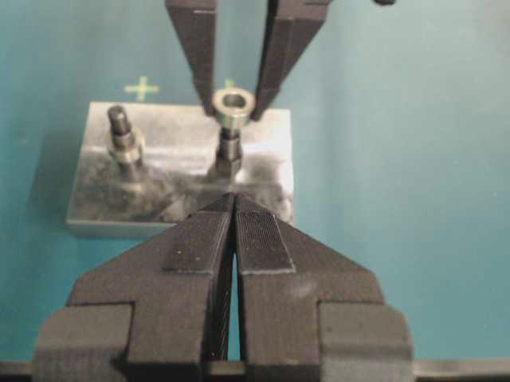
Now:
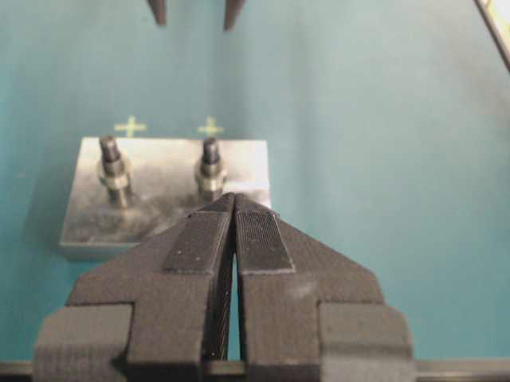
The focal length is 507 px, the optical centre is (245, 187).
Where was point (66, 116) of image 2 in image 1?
[72, 75]
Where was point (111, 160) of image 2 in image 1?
[120, 133]
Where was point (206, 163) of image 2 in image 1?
[225, 139]
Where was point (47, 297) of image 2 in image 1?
[53, 277]
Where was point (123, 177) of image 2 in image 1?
[134, 150]
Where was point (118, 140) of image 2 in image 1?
[128, 107]
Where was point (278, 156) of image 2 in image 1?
[302, 125]
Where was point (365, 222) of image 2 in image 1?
[396, 202]
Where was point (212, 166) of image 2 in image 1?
[231, 142]
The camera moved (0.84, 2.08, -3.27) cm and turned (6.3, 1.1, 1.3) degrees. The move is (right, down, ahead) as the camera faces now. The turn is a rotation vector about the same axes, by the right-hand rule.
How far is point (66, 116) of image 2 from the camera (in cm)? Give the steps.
In image 1: (72, 75)
Lens distortion: small
With the camera's turn undone = (72, 75) rotated by (-6.3, -1.1, -1.3) degrees = (62, 136)
Shift in y = 136 - 116 = 20 px
Pixels from centre = 136 - 187 = -51 px
Depth = (focal length * move down - pixels from centre * move ahead) / shift = (507 * 2.08 - (-51) * (-3.27)) / 20 = (1054.56 - 166.77) / 20 = 887.79 / 20 = 44.4 cm
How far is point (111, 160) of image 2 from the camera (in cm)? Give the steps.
In image 1: (120, 133)
Lens distortion: small
With the camera's turn undone = (120, 133) rotated by (-6.3, -1.1, -1.3) degrees = (110, 192)
Shift in y = 192 - 160 = 32 px
Pixels from centre = 192 - 187 = 5 px
Depth = (focal length * move down - pixels from centre * move ahead) / shift = (507 * 2.08 - 5 * (-3.27)) / 32 = (1054.56 - (-16.35)) / 32 = 1070.91 / 32 = 33.5 cm
